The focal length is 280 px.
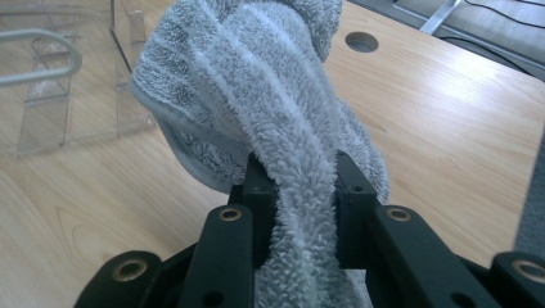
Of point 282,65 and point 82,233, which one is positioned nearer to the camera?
point 282,65

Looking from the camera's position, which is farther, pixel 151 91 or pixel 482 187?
pixel 482 187

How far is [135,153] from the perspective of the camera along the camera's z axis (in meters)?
0.30

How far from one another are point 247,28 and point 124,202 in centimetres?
23.3

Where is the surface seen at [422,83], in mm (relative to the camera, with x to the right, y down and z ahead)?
(201, -93, 372)

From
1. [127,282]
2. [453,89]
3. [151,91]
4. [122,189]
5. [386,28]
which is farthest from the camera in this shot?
[386,28]

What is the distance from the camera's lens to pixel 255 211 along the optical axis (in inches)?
3.05

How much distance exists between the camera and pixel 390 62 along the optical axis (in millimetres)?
393

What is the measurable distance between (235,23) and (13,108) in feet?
1.19

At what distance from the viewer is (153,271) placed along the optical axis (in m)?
0.06

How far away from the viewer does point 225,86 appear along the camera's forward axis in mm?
93

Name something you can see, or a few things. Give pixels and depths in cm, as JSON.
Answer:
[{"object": "towel", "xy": [269, 109], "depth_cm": 8.9}]

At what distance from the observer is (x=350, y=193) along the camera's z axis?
75 mm

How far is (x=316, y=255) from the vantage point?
78mm

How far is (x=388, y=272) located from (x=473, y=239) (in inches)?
10.50

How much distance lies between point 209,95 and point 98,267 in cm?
22.0

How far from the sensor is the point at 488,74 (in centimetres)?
38.7

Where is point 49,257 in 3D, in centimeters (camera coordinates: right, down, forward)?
(-19.3, 9.0, 24.0)
